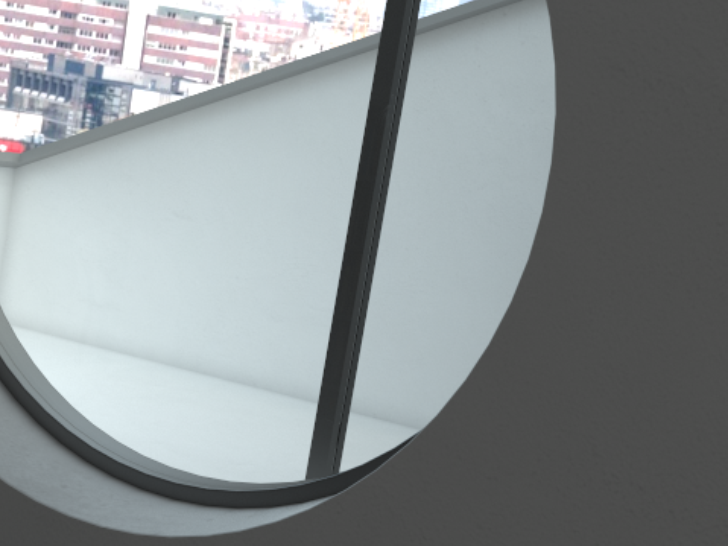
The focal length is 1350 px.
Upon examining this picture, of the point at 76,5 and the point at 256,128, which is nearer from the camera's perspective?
the point at 256,128

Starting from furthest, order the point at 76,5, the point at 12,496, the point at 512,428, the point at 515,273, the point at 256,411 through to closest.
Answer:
the point at 515,273 > the point at 76,5 > the point at 256,411 > the point at 12,496 > the point at 512,428

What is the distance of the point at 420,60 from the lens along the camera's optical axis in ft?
129

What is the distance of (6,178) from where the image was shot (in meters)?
22.4

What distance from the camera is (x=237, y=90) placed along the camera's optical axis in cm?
2259

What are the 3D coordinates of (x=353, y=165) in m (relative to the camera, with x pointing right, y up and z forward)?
(-0.19, 1.80, 22.69)

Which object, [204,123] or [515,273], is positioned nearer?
[204,123]

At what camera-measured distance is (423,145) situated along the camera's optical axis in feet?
130

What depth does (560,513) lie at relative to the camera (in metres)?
2.09

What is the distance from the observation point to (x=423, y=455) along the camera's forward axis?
2170mm

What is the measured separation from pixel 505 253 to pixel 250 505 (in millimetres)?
37151

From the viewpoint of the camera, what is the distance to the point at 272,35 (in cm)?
3351

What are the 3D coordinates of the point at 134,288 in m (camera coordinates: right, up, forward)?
(-3.90, -0.25, 22.63)

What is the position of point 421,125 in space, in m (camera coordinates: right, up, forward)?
(1.63, 4.27, 39.61)

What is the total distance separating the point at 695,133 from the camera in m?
2.01

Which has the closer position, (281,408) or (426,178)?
(281,408)

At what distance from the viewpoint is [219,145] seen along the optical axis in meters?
22.7

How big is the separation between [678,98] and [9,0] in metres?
31.5

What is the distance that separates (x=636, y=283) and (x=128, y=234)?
69.2 ft

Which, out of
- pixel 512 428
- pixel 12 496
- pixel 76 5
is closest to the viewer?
pixel 512 428

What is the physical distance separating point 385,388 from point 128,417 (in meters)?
18.7

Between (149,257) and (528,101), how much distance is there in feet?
62.7

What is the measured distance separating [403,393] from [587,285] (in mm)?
37557
